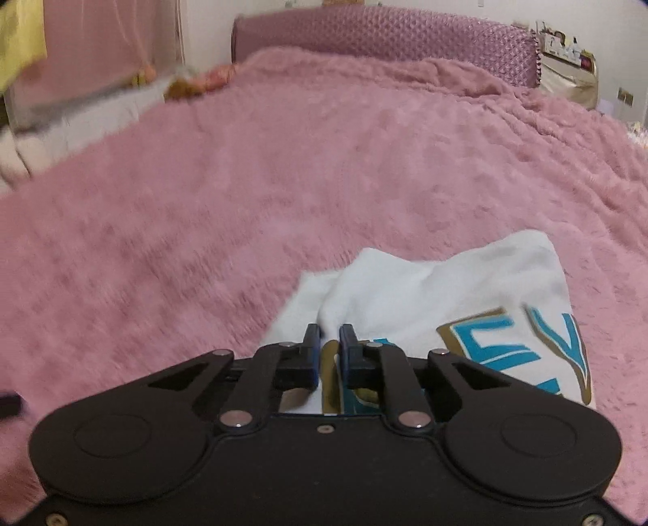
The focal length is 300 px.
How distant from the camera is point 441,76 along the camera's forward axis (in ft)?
3.629

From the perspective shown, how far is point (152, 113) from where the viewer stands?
0.812 m

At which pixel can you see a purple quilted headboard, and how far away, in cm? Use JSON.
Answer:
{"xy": [384, 36], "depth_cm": 137.5}

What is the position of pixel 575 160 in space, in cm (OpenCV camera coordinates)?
(61.8, -25.2, 52.6)

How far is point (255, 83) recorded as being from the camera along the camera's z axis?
1293mm

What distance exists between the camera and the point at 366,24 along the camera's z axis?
137.0cm

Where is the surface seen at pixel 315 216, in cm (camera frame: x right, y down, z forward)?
(-1.2, -5.1, 33.8)

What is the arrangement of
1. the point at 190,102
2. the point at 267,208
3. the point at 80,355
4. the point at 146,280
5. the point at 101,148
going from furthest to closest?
1. the point at 190,102
2. the point at 101,148
3. the point at 267,208
4. the point at 146,280
5. the point at 80,355

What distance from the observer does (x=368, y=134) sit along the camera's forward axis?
54.9 cm

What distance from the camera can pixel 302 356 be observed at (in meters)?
0.099

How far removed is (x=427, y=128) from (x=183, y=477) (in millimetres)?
725

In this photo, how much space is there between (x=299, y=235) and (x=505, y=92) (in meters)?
1.303

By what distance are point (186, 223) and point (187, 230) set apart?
1.7 centimetres

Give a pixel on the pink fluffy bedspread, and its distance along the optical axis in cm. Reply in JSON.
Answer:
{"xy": [282, 195], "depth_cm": 37.5}

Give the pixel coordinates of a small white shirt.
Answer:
(438, 300)

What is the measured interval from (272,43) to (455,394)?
2.089m

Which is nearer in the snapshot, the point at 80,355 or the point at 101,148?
the point at 80,355

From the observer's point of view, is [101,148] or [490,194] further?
[101,148]

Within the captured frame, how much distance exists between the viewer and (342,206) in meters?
0.354

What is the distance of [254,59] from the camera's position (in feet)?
4.416
